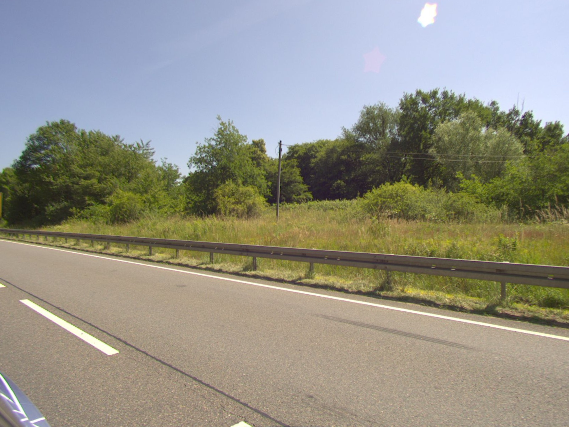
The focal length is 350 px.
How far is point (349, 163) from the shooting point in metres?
50.9

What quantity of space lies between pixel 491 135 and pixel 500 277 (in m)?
35.0

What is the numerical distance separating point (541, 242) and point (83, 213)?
37889 millimetres

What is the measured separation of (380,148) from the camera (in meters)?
47.7

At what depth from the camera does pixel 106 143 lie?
38607 millimetres

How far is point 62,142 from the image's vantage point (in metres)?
38.0

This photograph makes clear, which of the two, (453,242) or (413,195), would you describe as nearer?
(453,242)

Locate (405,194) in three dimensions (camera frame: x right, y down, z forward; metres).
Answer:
(8.79, -1.37, 25.54)

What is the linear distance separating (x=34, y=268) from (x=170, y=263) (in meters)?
4.01

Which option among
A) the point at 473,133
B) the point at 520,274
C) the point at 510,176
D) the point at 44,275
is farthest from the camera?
the point at 473,133

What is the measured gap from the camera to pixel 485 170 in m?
34.5

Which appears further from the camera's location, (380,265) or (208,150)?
(208,150)

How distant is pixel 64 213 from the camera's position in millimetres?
35906

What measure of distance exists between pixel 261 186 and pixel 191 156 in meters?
6.66

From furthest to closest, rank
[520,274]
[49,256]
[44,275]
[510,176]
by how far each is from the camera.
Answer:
[510,176], [49,256], [44,275], [520,274]

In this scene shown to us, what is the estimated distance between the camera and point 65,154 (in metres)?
38.0

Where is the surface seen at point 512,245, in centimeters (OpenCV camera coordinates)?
(542, 74, 831)

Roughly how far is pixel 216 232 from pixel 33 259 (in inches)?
275

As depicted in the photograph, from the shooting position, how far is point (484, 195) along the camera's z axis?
1073 inches

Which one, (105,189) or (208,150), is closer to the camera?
(208,150)

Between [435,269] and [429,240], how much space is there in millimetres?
3802

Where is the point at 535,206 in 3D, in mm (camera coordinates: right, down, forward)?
(19284, -539, 26935)

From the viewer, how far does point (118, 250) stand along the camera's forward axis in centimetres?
1739
